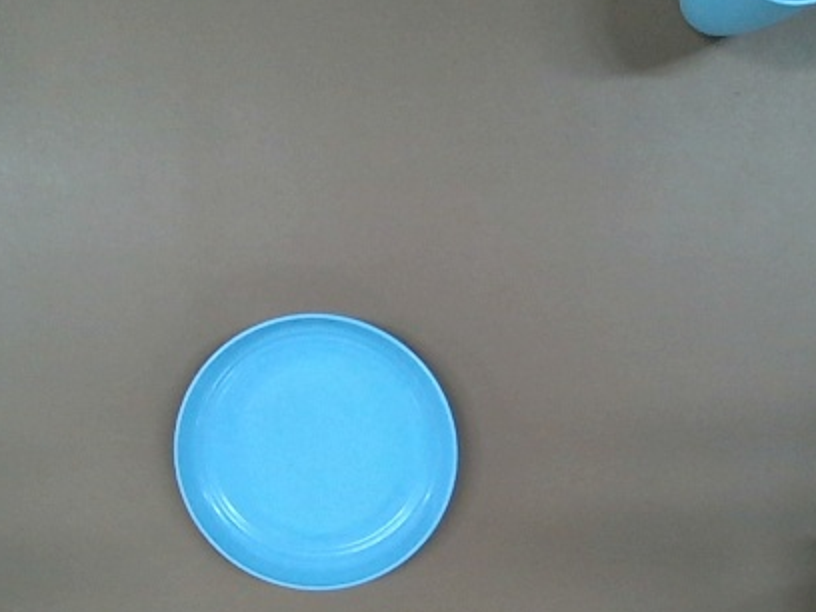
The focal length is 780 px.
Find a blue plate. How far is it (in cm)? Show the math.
Pixel: (317, 439)
Endpoints: (175, 452), (457, 452)
Span in pixels = 457 − 175 = 282 px
Physical span ≈ 20.1 cm
Depth = focal length × physical span / span in pixels = 780 × 20.1 / 282 = 55.6 cm
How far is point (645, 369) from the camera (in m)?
0.56
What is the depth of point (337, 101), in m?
0.53
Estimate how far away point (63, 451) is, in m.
0.57
